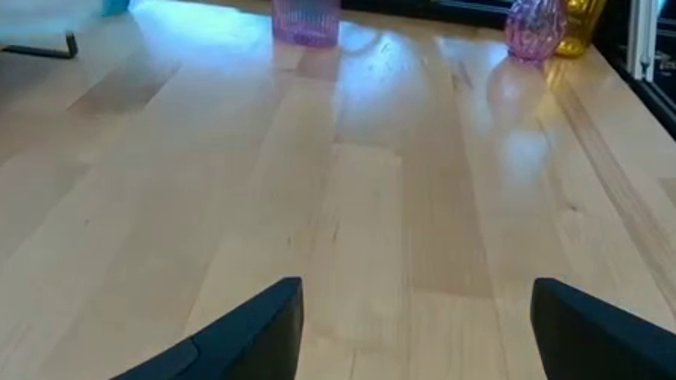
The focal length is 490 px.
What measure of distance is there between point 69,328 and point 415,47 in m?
0.41

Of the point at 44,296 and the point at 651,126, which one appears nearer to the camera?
the point at 44,296

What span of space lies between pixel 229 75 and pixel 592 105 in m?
0.32

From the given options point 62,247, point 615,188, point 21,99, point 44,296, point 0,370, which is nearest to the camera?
point 0,370

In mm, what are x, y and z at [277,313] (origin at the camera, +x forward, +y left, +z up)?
(85, 11, -22)

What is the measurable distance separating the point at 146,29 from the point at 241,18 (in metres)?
0.10

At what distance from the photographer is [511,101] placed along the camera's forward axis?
419mm

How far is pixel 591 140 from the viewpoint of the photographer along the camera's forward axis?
37.5cm

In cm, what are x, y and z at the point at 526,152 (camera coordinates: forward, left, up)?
(35.2, -14.0, 2.8)

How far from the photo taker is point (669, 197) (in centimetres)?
31.9

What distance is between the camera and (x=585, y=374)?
80 mm

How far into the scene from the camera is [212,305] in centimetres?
22.2

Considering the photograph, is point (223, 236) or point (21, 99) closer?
point (223, 236)

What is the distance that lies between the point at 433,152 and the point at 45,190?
23.9 cm

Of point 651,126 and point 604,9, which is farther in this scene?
point 604,9

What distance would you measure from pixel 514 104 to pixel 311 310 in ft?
0.94

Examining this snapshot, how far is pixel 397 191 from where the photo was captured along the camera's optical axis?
0.30 meters

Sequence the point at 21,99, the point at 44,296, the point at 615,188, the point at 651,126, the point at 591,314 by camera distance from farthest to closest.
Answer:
the point at 651,126 → the point at 21,99 → the point at 615,188 → the point at 44,296 → the point at 591,314

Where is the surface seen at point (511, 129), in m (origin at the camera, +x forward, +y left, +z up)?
(0.378, -0.137, 0.047)

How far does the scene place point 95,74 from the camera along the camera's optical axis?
398 millimetres

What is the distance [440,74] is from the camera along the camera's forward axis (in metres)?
0.45

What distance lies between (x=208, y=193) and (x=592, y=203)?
24.2cm

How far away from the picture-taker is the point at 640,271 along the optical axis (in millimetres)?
259
